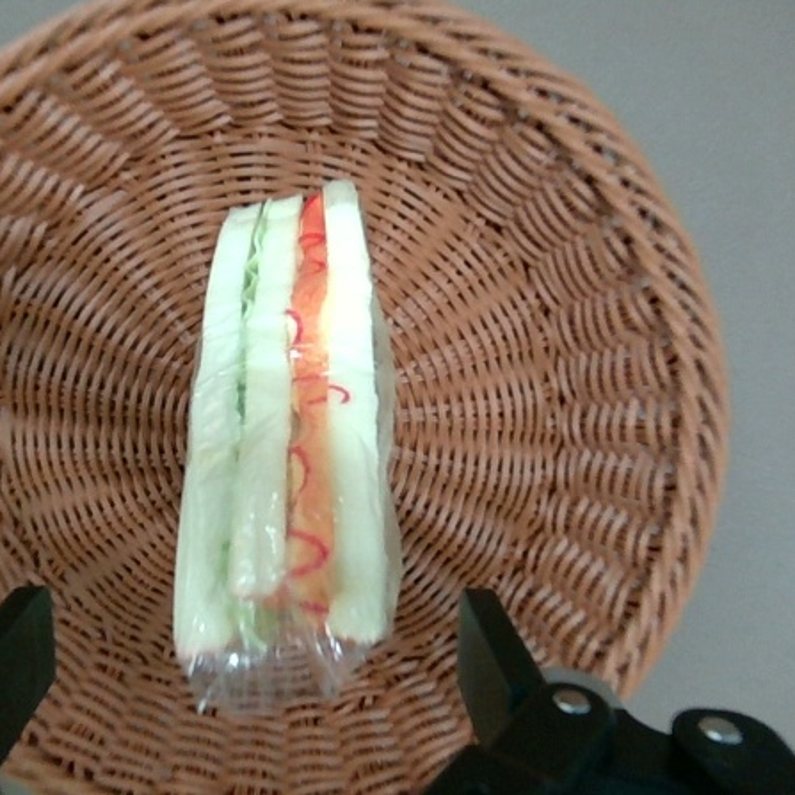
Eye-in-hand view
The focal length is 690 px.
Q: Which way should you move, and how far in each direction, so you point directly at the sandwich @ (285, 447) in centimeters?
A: The move is 0.6 cm to the right and 3.6 cm up.
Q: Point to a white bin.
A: This photo doesn't show any white bin.
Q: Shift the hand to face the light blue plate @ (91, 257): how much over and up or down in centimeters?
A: I can't find the light blue plate in this picture.
